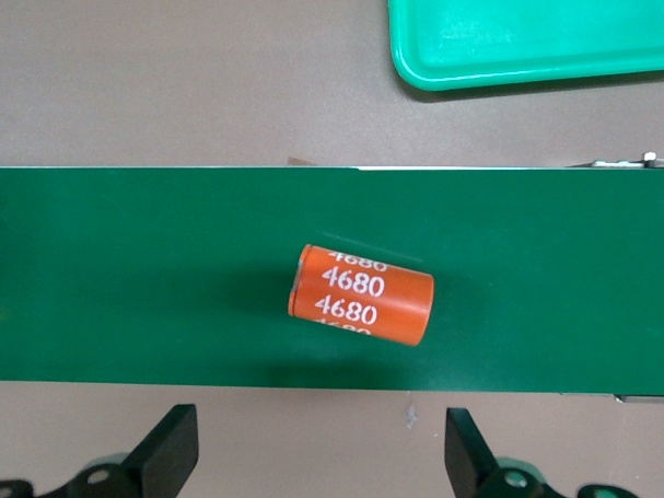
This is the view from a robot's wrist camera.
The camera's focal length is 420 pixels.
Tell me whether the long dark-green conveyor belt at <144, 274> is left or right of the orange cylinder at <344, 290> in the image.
Left.

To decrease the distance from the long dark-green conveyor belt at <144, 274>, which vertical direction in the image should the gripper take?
Up.

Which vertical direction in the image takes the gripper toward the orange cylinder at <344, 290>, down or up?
Up.

